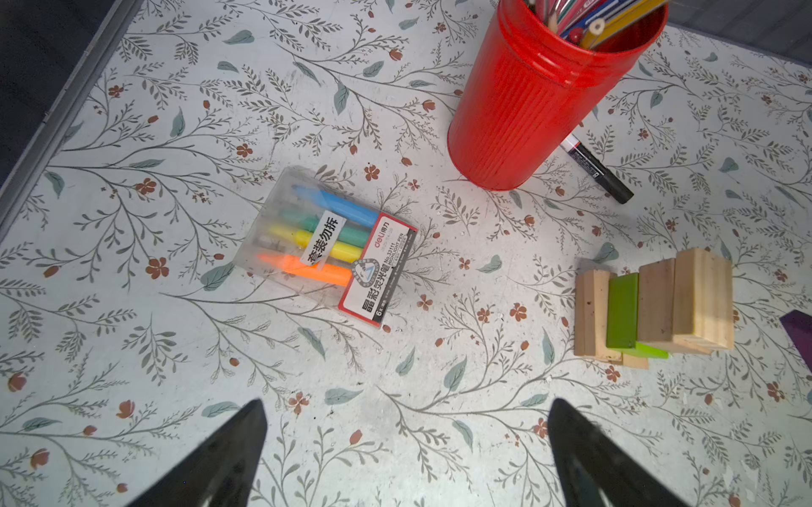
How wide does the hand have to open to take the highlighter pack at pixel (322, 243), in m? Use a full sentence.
The width of the highlighter pack at pixel (322, 243) is 0.093 meters.

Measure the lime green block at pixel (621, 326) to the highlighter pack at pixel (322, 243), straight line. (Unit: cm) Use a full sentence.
From the lime green block at pixel (621, 326) to the highlighter pack at pixel (322, 243) it is 26.5 centimeters.

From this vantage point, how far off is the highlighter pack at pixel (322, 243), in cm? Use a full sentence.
The depth of the highlighter pack at pixel (322, 243) is 25.3 centimeters.

